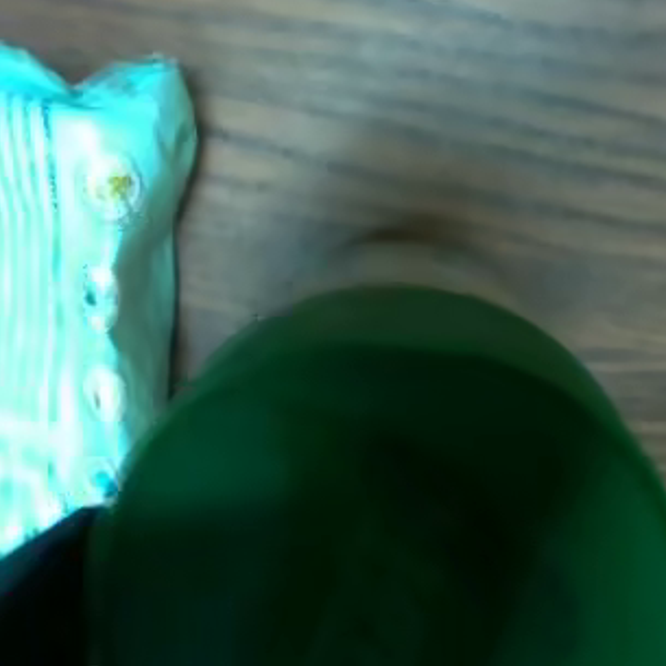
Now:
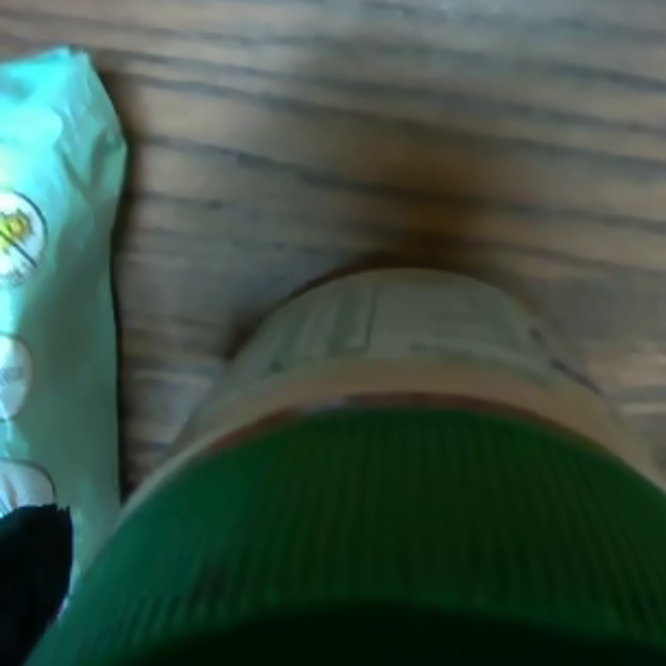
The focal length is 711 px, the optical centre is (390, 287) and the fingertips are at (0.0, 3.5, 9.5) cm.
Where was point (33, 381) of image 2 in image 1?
[121, 306]
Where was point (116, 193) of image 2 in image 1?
[187, 172]
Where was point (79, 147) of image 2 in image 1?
[169, 131]
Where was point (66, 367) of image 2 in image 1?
[142, 301]
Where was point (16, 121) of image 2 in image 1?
[128, 106]
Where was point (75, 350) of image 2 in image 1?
[148, 289]
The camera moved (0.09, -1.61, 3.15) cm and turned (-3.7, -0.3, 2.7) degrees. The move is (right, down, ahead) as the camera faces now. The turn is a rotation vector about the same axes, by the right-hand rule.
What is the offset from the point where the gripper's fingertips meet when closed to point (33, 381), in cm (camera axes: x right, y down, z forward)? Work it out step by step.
Same point in image 1: (121, 306)
Lens distortion: small
Corrected for the turn = (121, 306) rotated by (3.7, 0.3, -2.7) degrees = (125, 273)
Parallax in y = 273 - 381 = -108 px
Pixels from centre = 273 - 287 = -14 px
Depth = (focal length × move down - pixels from centre × move ahead) / parallax = (711 × (-1.61) - (-14) × 3.15) / (-108) = (-1144.71 - (-44.1)) / (-108) = -1100.61 / (-108) = 10.2 cm
Right of the camera = (x - centre x) × depth / focal length = (33 - 390) × 10.2 / 711 = -5.1 cm
Down from the camera = (y - centre y) × depth / focal length = (381 - 287) × 10.2 / 711 = 1.3 cm
From the fingertips = (right, down, depth) - fingertips = (-5.1, 1.3, 10.2) - (0.0, 3.5, 9.5) = (-5.1, -2.2, 0.7) cm
Between the fingers? no
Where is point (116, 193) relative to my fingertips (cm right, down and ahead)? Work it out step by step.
Same point in image 1: (187, 172)
Lens distortion: small
Corrected for the turn = (187, 172) rotated by (3.7, 0.3, -2.7) degrees = (182, 134)
Parallax in x = 182 - 116 = 66 px
Pixels from centre = 182 - 390 = -208 px
Depth = (focal length × move right - pixels from centre × move ahead) / parallax = (711 × 0.09 - (-208) × 3.15) / 66 = (63.99 - (-655.2)) / 66 = 719.19 / 66 = 10.9 cm
Right of the camera = (x - centre x) × depth / focal length = (116 - 390) × 10.9 / 711 = -4.2 cm
Down from the camera = (y - centre y) × depth / focal length = (193 - 287) × 10.9 / 711 = -1.4 cm
From the fingertips = (right, down, depth) - fingertips = (-4.2, -1.4, 10.9) - (0.0, 3.5, 9.5) = (-4.2, -4.9, 1.4) cm
Between the fingers? no
